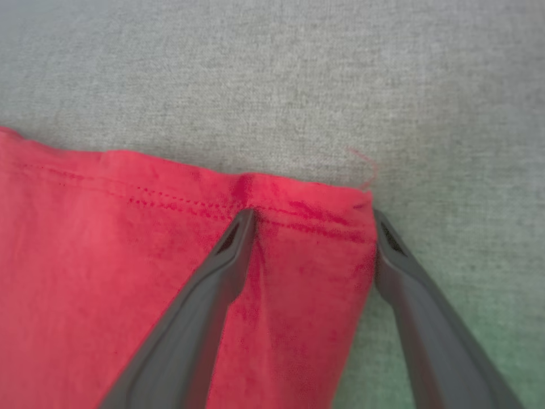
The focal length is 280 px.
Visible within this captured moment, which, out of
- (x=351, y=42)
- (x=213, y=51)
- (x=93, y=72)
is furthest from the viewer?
(x=93, y=72)

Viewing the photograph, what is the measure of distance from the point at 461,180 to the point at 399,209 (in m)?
0.025

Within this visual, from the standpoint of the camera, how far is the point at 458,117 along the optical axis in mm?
98

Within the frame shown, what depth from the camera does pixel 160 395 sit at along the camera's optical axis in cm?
5.6

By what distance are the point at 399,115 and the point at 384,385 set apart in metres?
0.107

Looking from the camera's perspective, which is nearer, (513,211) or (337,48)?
(513,211)

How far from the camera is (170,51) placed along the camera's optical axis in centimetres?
14.8

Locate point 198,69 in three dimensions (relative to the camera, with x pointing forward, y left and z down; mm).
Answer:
(141, 36, -68)

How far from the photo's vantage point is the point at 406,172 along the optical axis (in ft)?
0.341

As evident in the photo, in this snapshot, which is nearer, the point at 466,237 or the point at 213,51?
the point at 466,237

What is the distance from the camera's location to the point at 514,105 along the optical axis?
0.091 metres

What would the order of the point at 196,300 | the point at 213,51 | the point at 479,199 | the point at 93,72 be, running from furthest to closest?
the point at 93,72, the point at 213,51, the point at 479,199, the point at 196,300

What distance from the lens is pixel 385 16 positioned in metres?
0.110

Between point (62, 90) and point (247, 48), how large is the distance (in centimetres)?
11.3

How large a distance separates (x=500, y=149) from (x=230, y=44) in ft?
0.419

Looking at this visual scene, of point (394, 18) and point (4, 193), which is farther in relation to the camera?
point (4, 193)

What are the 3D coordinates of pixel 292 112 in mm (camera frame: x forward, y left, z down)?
(123, -9, -41)

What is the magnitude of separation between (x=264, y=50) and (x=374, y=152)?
0.071 m

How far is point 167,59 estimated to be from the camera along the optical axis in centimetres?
14.8

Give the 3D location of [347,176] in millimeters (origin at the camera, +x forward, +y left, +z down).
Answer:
(111, -31, -11)

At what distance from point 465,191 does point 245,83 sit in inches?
4.16

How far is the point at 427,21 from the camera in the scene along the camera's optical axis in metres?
0.104

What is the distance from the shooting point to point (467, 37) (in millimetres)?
97
